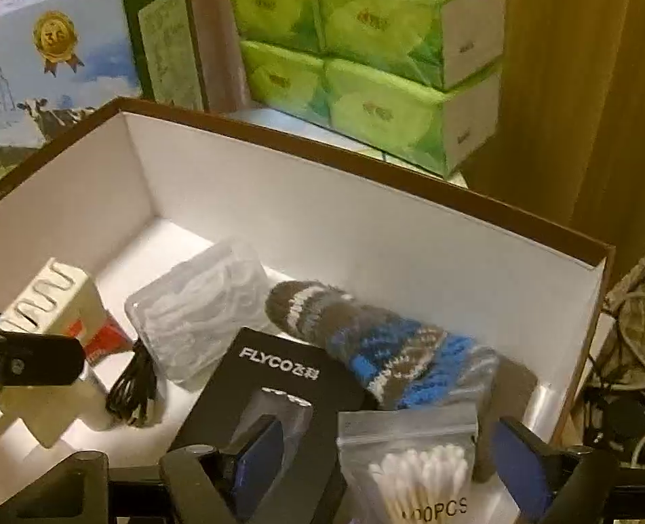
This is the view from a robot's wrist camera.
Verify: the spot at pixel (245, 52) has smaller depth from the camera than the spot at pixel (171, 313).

No.

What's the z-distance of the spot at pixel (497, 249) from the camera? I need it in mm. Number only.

233

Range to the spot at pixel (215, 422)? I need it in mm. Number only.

234

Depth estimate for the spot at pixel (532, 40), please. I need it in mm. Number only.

509

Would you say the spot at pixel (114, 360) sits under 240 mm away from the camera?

No.

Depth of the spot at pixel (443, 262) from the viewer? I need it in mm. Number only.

260

